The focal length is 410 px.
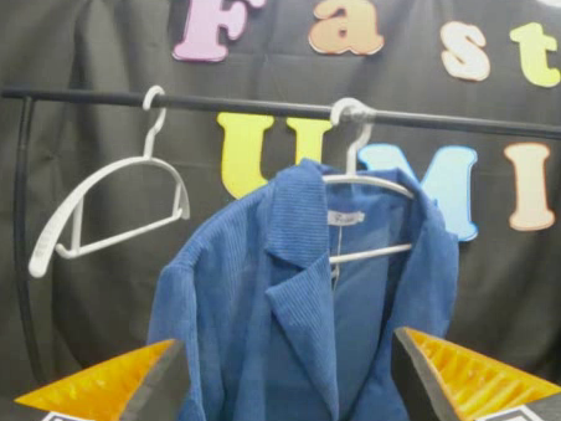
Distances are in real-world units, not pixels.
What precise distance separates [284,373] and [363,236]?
0.24m

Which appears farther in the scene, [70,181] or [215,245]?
[70,181]

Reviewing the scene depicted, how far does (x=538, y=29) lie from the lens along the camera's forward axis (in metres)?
1.26

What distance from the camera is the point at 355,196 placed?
0.53 meters

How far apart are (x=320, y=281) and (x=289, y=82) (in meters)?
1.08

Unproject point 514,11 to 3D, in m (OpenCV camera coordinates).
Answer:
(1.029, -0.921, 1.289)

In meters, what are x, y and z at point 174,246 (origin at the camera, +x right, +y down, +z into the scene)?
(-0.345, 0.142, 1.269)

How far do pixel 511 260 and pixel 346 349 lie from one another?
1047mm

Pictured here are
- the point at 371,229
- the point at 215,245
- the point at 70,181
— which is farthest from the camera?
the point at 70,181

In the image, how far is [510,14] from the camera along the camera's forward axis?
1.29 meters

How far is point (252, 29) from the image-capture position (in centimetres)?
133.0

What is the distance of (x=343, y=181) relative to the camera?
1.674ft

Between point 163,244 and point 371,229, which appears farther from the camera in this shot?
point 163,244

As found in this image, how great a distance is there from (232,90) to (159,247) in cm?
67.1

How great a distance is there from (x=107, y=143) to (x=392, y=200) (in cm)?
105.3

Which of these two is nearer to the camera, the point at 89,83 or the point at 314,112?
the point at 314,112

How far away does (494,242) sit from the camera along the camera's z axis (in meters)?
1.33

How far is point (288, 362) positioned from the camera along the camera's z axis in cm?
43.9

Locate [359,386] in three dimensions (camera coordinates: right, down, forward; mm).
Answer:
(129, 350, 613)

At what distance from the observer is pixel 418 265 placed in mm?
568

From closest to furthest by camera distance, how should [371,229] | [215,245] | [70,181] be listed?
[215,245]
[371,229]
[70,181]

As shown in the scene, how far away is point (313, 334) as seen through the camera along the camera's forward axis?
42.5 cm

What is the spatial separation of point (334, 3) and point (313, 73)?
1.205 feet
